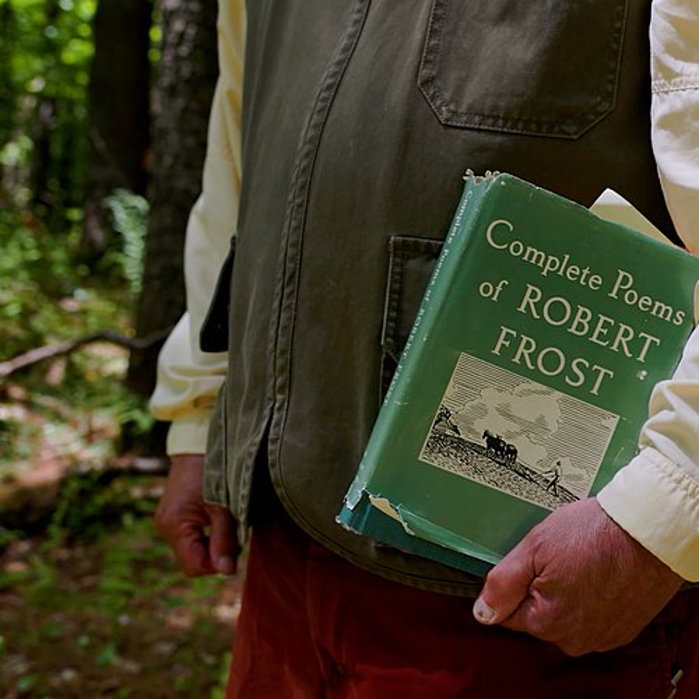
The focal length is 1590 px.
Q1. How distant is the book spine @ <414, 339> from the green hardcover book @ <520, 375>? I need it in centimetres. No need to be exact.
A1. 6 centimetres.

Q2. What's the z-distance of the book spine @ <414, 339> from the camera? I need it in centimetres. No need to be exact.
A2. 90 centimetres.

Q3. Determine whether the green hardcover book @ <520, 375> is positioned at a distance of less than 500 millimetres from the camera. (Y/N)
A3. N.

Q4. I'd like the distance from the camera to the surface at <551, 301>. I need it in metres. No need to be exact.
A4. 0.90 metres.

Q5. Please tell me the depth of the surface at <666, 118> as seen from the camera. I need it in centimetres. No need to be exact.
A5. 89 centimetres.

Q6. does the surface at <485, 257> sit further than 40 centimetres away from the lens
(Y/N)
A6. Y.

